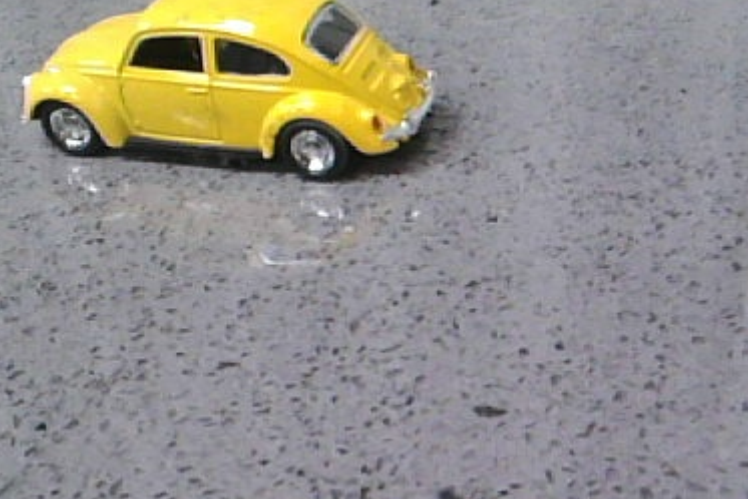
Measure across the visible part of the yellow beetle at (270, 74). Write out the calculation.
Actual size ≈ 10.2 cm
Edge pixels: (56, 53), (431, 90)
Size in pixels = √((431 − 56)² + (90 − 53)²) = 377 px
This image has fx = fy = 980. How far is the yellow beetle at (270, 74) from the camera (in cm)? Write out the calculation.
Depth = focal length × actual size ÷ size in pixels = 980 × 10.2 ÷ 377 = 26.5 cm
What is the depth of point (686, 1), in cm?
34.6
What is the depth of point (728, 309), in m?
0.212
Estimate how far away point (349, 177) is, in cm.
26.0
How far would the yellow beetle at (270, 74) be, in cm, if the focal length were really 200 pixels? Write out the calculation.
Depth = focal length × actual size ÷ size in pixels = 200 × 10.2 ÷ 377 = 5.4 cm
